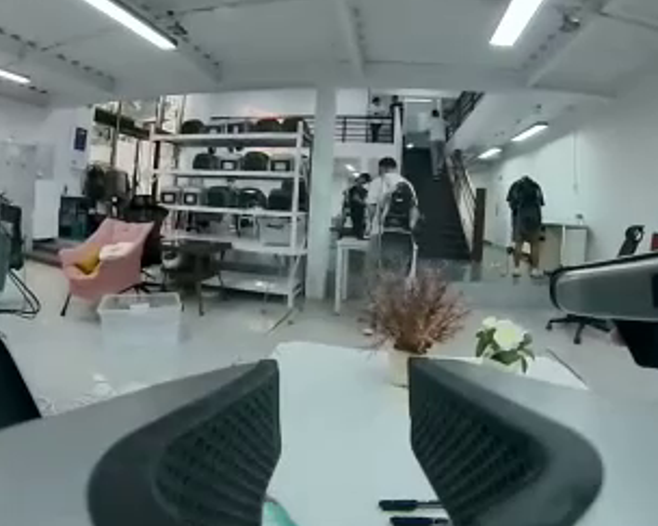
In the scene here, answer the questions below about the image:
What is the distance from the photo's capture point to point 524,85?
302.0 centimetres

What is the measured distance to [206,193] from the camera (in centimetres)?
363.5

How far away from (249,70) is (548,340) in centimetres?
440.0

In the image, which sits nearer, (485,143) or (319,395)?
(319,395)

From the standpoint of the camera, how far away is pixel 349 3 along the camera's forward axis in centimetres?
202.6

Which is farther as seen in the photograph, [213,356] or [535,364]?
[213,356]

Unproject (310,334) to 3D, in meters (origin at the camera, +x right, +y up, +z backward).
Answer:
(-0.156, -0.608, -2.784)

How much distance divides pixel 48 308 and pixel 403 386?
3.345 meters

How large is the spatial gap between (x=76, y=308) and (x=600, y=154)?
6.080 meters

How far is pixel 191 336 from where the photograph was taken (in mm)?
2542

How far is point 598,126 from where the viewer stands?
3187mm

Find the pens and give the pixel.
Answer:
(412, 522)

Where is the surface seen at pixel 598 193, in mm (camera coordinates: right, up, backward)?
(3438, 768, -3357)

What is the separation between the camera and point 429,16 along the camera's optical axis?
2263 millimetres

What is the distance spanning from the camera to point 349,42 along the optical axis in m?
2.553

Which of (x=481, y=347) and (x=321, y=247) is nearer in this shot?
(x=481, y=347)

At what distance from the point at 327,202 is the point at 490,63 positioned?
2.477 metres

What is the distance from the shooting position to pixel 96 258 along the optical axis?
255.1cm
